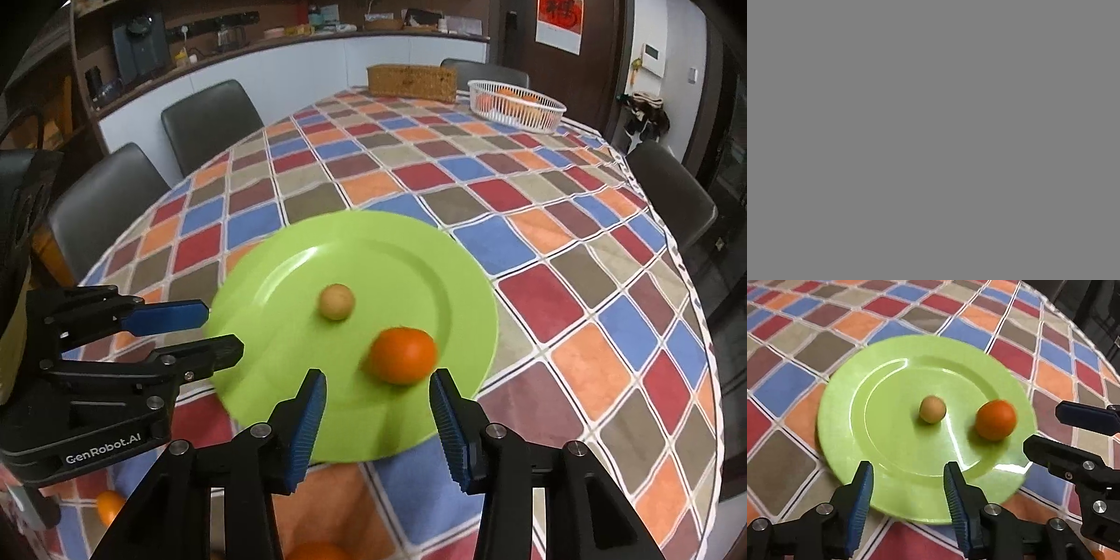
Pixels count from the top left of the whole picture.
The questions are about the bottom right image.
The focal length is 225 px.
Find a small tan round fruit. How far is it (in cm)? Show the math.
Pixel: (932, 410)
Opposite edges: (926, 423), (938, 397)
Size in pixels = √((938 - 926)² + (423 - 397)²) = 29 px
Physical size ≈ 2.7 cm
Distance from the camera = focal length · physical size / size in pixels = 225 · 2.7 / 29 = 20.9 cm
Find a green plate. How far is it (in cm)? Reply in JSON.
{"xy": [897, 455], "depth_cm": 19.9}
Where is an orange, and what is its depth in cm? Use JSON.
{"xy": [995, 420], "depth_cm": 18.9}
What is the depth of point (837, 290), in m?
0.407
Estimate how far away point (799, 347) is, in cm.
29.1
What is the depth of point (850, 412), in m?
0.213
